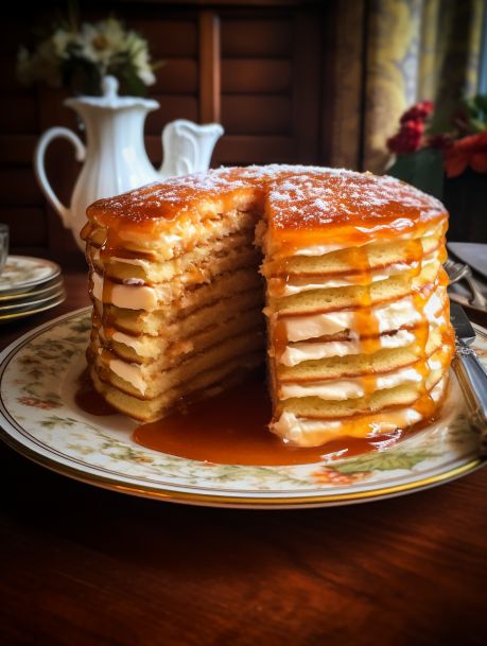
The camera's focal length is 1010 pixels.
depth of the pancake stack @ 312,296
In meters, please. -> Seen from the camera, the pancake stack @ 312,296 lies at a depth of 0.571 m.
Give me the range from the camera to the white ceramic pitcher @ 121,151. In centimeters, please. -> The camera is separated from the white ceramic pitcher @ 121,151 by 98.2 cm.
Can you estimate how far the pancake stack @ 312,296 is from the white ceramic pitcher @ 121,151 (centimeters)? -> The pancake stack @ 312,296 lies at a distance from the white ceramic pitcher @ 121,151 of about 46.5 cm.
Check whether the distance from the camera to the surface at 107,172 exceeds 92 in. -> No.
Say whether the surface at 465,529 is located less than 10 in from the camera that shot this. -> No.
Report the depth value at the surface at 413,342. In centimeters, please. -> The surface at 413,342 has a depth from the camera of 59.0 cm.
